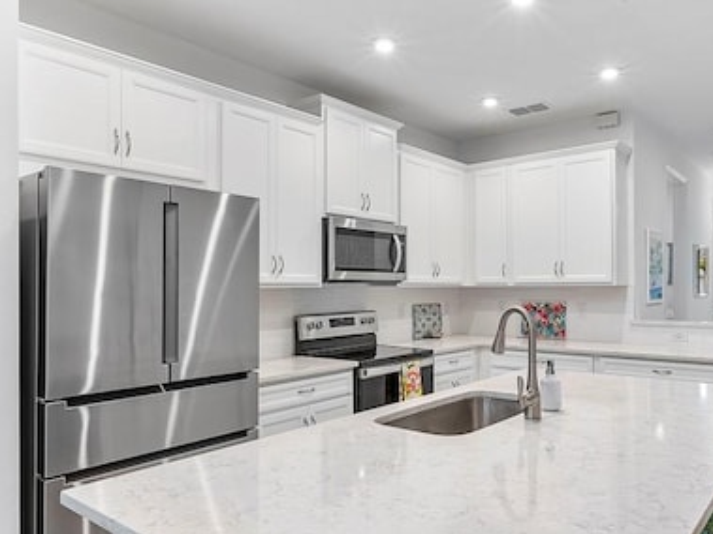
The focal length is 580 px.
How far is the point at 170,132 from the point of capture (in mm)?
3141

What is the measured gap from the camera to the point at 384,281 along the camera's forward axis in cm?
417

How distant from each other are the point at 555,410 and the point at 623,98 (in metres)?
3.22

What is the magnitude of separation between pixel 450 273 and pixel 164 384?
2952 mm

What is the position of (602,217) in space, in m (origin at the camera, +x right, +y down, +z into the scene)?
(1.91, -0.39, 4.32)

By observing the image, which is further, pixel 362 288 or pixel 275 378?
pixel 362 288

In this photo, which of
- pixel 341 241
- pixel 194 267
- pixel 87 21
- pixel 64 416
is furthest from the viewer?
pixel 341 241

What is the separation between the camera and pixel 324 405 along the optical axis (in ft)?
10.9

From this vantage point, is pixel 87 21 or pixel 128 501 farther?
pixel 87 21

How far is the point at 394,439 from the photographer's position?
1.66m

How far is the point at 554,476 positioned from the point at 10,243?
200cm

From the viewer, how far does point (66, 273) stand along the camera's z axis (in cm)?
227

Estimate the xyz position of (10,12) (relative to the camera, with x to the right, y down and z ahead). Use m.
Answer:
(-1.18, -0.88, 2.27)

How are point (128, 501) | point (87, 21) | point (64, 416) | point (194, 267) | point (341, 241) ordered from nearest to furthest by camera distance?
point (128, 501)
point (64, 416)
point (194, 267)
point (87, 21)
point (341, 241)

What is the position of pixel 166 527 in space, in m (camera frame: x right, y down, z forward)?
(-0.34, 0.48, 1.11)

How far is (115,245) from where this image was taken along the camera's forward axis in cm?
240

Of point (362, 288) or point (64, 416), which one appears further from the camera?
point (362, 288)

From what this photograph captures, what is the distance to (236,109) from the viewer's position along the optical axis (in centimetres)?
343

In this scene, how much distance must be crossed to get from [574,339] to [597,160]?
4.92ft

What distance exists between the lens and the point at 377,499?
1.19m

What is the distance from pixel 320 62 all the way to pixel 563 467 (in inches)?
123

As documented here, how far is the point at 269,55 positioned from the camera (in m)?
3.73

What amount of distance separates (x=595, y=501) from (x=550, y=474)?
17 cm
